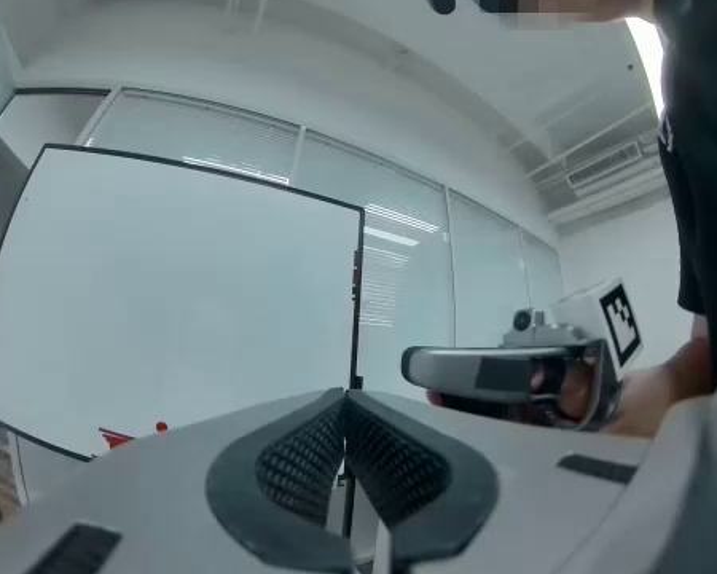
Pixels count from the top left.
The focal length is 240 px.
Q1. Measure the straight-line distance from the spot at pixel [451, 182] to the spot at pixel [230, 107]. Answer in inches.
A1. 64.4 inches

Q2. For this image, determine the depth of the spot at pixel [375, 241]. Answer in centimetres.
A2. 131.8 centimetres

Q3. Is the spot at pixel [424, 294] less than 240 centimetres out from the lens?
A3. yes

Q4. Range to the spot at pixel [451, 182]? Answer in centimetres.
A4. 175.6 centimetres

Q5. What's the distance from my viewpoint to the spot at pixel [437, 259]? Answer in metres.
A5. 1.530 metres

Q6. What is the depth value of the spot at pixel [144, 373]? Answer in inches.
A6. 19.1 inches

